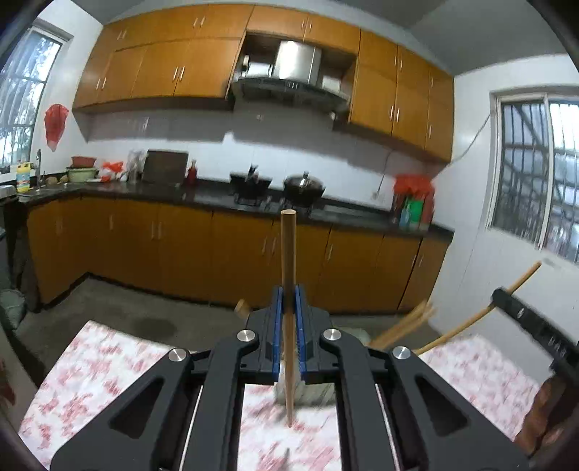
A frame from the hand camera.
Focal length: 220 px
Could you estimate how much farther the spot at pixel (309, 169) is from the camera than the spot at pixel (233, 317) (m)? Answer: 0.41 metres.
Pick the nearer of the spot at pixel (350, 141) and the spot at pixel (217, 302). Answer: The spot at pixel (217, 302).
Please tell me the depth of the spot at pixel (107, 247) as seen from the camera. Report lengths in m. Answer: 1.28 metres.
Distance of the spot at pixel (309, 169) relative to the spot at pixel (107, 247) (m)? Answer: 1.79 metres.
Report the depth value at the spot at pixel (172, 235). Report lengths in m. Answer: 1.33 metres.
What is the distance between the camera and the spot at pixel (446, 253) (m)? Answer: 1.66 metres.
